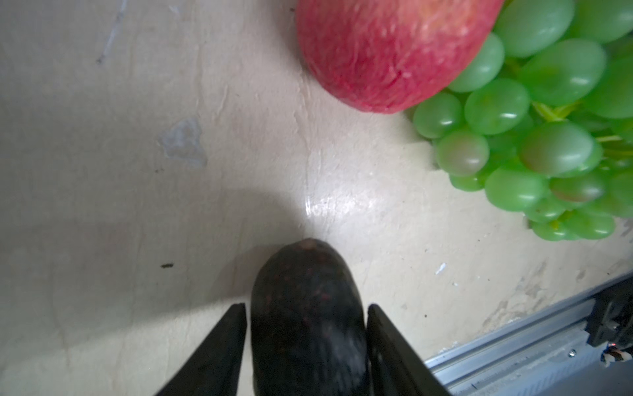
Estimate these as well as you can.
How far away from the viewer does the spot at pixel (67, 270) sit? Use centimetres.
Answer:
It's 8.6 centimetres away.
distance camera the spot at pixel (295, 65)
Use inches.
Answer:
Approximately 3.5 inches.
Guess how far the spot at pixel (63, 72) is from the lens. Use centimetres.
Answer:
Close to 7.1 centimetres.
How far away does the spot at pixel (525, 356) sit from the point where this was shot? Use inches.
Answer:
Depth: 8.9 inches.
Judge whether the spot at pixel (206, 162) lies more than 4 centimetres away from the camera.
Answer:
yes
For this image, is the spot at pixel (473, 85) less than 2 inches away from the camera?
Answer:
no
